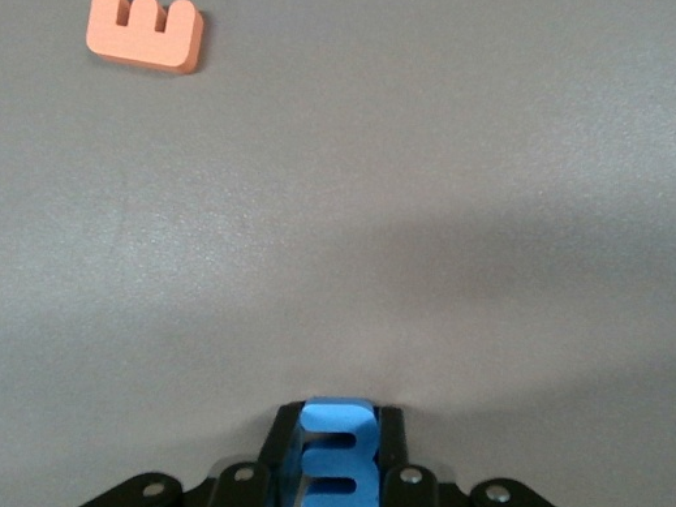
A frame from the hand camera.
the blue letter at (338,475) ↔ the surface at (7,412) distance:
0.109 m.
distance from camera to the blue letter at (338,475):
0.145 m.
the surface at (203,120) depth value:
0.160 m.
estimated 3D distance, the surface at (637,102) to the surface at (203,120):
0.133 m.
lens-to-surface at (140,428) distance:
0.164 m.
